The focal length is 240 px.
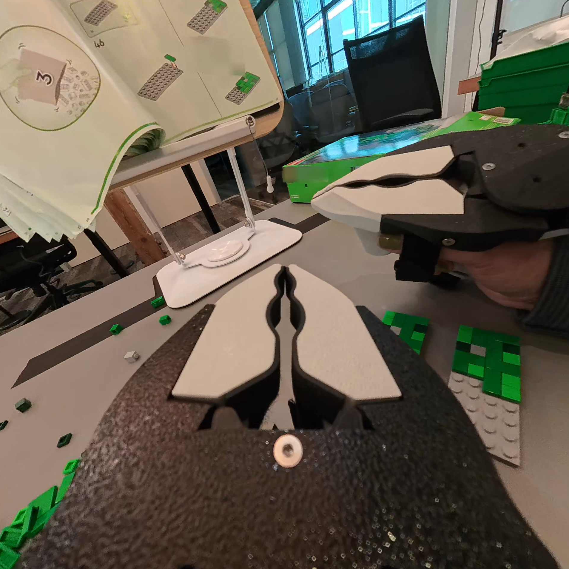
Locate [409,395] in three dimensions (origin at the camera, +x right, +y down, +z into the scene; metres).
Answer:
(0.034, 0.030, 0.064)

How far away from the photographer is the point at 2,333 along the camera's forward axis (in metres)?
2.095

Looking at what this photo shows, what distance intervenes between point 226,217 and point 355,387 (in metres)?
3.145

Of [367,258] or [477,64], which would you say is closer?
[367,258]

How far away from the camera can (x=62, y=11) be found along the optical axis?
8.83 inches

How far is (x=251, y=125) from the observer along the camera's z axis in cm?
31.3

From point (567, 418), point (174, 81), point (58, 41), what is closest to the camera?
point (567, 418)

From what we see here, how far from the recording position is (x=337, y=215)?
16.4cm

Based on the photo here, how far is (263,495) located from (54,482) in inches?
9.15

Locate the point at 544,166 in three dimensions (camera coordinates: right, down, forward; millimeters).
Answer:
(133, -61, 122)

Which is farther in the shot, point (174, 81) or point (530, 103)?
point (530, 103)

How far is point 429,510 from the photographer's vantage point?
0.138 feet

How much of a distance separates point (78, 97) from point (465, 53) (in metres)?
4.641

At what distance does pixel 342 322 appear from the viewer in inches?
3.47

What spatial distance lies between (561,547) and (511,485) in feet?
0.065

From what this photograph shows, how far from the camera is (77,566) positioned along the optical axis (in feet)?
0.121

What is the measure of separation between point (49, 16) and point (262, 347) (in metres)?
0.349

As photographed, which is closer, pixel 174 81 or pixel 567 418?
pixel 567 418

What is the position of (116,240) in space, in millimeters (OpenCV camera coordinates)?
(-2292, -609, 3288)

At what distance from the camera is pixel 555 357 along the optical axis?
0.148 m

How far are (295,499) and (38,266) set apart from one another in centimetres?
228.6

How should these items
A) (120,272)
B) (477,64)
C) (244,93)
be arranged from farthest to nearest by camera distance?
(477,64)
(120,272)
(244,93)

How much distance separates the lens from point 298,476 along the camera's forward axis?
0.152ft
